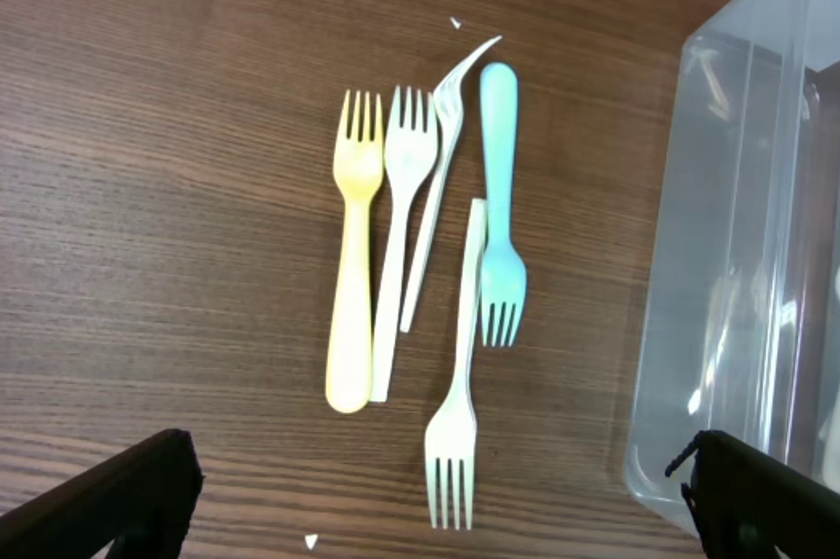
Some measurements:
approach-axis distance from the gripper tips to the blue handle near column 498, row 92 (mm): 235
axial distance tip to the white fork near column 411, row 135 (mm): 200
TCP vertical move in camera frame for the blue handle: up
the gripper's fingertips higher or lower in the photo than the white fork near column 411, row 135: lower
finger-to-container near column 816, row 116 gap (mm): 393
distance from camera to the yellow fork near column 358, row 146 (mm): 269
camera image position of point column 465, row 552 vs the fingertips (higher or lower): lower
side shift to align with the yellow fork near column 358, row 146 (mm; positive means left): 45
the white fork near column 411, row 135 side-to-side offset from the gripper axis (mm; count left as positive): 18
